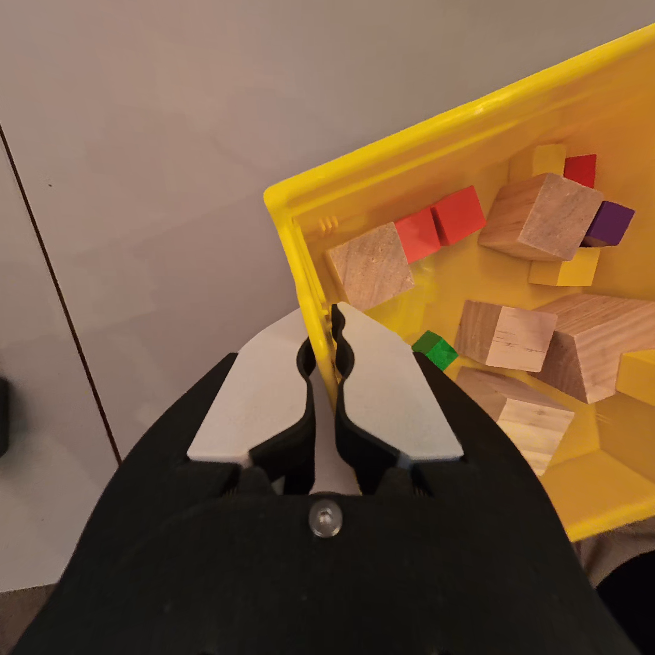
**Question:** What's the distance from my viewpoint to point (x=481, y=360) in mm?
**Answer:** 180 millimeters

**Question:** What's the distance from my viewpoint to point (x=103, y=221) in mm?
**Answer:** 204 millimeters

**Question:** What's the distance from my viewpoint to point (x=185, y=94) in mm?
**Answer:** 190 millimeters

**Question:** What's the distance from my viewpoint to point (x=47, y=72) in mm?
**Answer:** 185 millimeters

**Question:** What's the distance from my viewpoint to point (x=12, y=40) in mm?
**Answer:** 181 millimeters

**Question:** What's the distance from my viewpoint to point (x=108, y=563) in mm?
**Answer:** 47 millimeters

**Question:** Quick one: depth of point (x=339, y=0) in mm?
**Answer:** 182 millimeters

